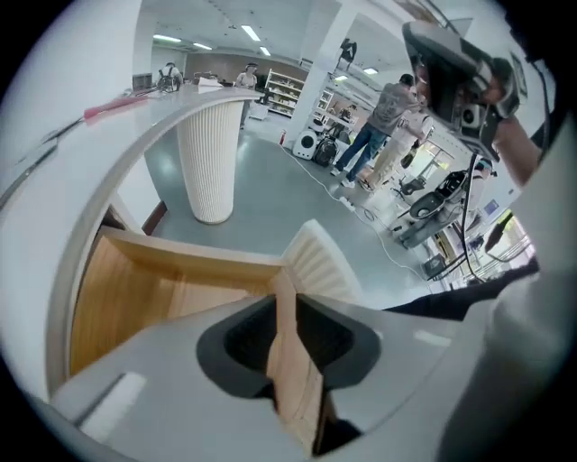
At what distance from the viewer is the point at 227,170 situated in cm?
62.9

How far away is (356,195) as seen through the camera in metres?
1.832

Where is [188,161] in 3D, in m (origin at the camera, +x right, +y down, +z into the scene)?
(-0.457, -0.320, 0.512)

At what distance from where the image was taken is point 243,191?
43.85 inches

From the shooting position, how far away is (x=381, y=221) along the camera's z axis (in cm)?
166.2

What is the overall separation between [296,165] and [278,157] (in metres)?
0.276

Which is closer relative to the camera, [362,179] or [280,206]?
[280,206]

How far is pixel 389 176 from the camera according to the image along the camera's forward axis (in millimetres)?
1868

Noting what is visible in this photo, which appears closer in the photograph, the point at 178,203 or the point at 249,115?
the point at 178,203

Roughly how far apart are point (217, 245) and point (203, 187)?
0.347m

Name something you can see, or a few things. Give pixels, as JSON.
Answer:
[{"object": "drawer", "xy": [134, 280]}]

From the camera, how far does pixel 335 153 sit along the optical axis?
186.8 centimetres

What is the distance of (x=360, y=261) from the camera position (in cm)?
106.9

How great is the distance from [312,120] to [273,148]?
82.8 cm

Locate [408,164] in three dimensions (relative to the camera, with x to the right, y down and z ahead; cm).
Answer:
(197.5, -108.0, 165.9)

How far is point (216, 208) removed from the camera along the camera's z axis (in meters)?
0.760

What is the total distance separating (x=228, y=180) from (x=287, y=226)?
528 millimetres

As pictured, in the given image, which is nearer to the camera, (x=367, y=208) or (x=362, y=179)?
(x=367, y=208)
